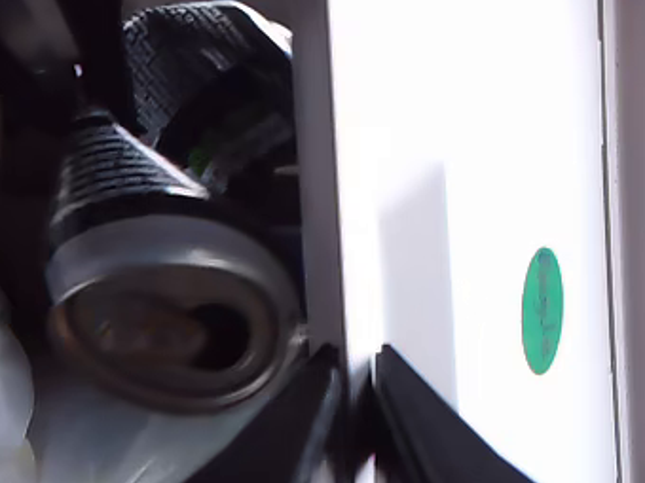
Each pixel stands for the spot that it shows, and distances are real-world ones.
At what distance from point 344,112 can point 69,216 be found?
0.095 m

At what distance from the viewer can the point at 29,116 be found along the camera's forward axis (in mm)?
203

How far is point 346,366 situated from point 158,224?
7.7 cm

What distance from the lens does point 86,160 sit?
0.644ft

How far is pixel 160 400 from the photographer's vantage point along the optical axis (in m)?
0.204

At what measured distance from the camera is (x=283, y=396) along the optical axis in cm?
11.2

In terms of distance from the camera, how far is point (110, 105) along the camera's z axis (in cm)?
20.4

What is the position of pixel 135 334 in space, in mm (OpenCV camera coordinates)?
(-41, 20, 194)

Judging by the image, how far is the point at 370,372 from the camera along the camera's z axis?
4.84 inches

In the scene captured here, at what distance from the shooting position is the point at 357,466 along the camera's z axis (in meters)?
0.122

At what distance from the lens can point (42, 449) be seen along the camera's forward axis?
395 mm

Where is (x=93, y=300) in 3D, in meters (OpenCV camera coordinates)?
(-0.048, 0.012, 0.186)

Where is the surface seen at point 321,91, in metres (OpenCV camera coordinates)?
(0.000, -0.021, 0.118)

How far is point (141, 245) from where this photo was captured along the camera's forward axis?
183 mm
